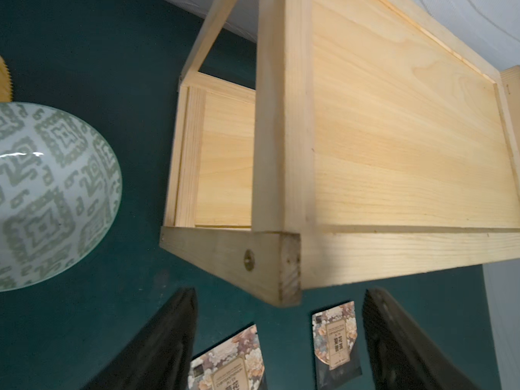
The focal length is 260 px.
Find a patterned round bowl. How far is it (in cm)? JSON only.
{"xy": [21, 179], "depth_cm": 20.9}
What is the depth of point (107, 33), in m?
0.275
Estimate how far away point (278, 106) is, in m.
0.101
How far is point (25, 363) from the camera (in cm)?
19.6
